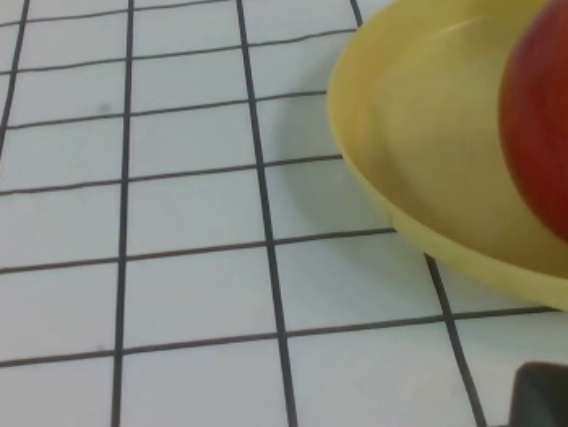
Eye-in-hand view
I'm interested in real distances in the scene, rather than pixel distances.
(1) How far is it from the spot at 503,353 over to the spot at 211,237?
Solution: Around 9.8 cm
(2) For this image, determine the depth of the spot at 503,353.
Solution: Around 27.3 cm
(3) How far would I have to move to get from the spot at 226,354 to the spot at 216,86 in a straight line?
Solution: Around 13.5 cm
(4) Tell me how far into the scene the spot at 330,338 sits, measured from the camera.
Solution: Around 28.1 cm
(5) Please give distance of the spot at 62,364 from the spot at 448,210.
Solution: Around 12.9 cm
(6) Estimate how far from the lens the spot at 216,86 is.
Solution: Around 38.0 cm
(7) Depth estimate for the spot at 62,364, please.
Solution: Around 28.0 cm
